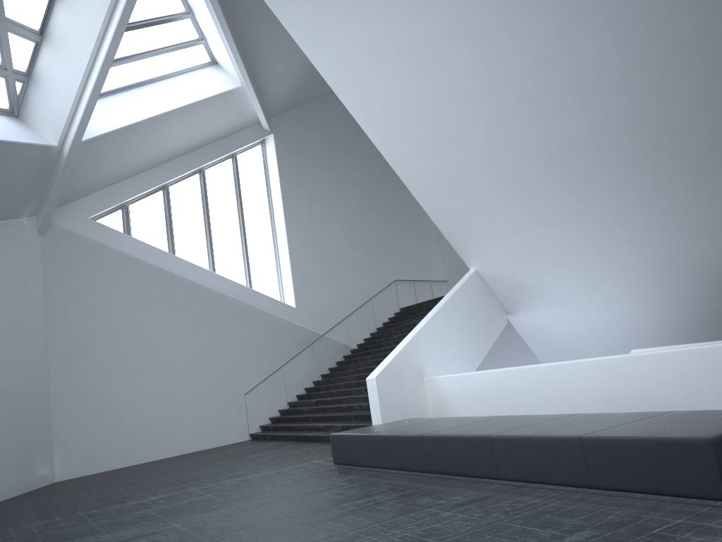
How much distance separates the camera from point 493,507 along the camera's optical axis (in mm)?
5715

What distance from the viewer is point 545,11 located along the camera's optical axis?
860cm

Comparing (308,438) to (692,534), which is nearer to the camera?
(692,534)

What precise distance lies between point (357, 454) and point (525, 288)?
30.1 feet

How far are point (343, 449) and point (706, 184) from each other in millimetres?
6840

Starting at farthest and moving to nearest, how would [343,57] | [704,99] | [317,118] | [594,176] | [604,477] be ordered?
[317,118] > [343,57] > [594,176] > [704,99] > [604,477]

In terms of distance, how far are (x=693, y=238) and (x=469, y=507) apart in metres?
7.51

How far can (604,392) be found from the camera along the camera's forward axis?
9608 millimetres

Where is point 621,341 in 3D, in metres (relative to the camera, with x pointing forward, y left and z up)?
(15.85, -6.61, -1.78)

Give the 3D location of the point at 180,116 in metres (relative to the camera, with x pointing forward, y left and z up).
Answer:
(16.32, 4.72, 4.02)

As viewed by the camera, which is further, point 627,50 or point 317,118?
point 317,118

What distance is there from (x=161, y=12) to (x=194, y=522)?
1192cm

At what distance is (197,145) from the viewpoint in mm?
18159

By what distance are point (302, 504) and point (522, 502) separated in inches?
104

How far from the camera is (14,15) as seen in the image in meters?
11.1

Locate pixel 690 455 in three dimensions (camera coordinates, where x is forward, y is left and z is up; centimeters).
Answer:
(457, -241, -135)

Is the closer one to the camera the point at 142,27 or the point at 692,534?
the point at 692,534

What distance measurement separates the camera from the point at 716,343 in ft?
27.3

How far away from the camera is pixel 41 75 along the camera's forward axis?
41.1 ft

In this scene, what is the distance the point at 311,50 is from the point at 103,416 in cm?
959

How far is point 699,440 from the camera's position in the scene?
4512 mm

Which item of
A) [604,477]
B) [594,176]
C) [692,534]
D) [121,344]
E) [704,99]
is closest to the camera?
[692,534]

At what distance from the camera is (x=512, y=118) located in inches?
428
